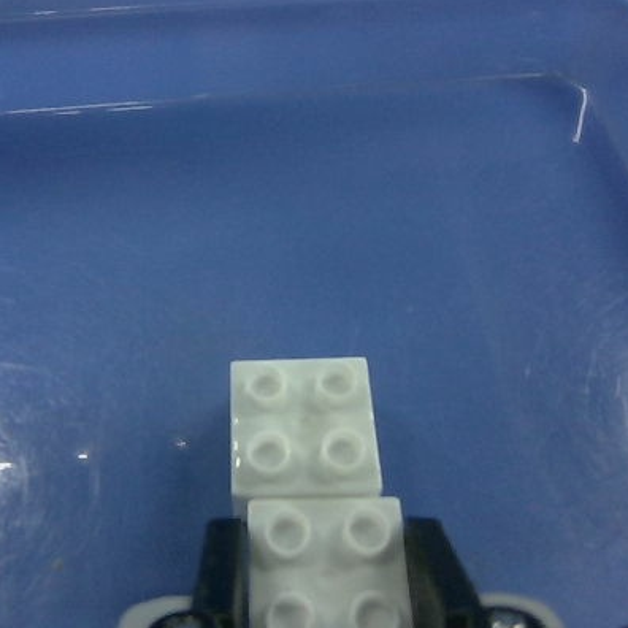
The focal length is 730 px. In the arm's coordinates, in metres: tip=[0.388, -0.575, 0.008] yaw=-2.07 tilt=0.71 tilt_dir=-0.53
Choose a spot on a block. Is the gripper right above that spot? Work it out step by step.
Block: at (327, 571)
Where the gripper would land: (325, 568)
Error right in the image ~ -0.002 m
Error up in the image ~ -0.005 m
Image right, in the arm's axes = (cos(yaw), sin(yaw)) = (cos(-2.07), sin(-2.07)) = (-0.479, -0.878)
Image up, in the arm's axes = (-sin(yaw), cos(yaw)) = (0.878, -0.479)
Move = error right * image right + error up * image up = -0.002 * (-0.479, -0.878) + (-0.005) * (0.878, -0.479) = (-0.003, 0.004) m
New position = tip + move = (0.388, -0.575) + (-0.003, 0.004) = (0.385, -0.571) m
Length of the move = sqrt((-0.003)**2 + 0.004**2) = 0.005 m
Lined up (within 0.02 m)? 0.005 < 0.02, so yes
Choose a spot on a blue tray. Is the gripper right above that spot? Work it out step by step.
Blue tray: at (486, 179)
Where the gripper would land: (325, 568)
Error right in the image ~ 0.056 m
Error up in the image ~ 0.117 m
Image right, in the arm's axes = (cos(yaw), sin(yaw)) = (cos(-2.07), sin(-2.07)) = (-0.479, -0.878)
Image up, in the arm's axes = (-sin(yaw), cos(yaw)) = (0.878, -0.479)
Move = error right * image right + error up * image up = 0.056 * (-0.479, -0.878) + 0.117 * (0.878, -0.479) = (0.076, -0.105) m
New position = tip + move = (0.388, -0.575) + (0.076, -0.105) = (0.464, -0.680) m
Length of the move = sqrt(0.076**2 + (-0.105)**2) = 0.130 m
Lined up (within 0.02 m)? 0.130 >= 0.02, so no
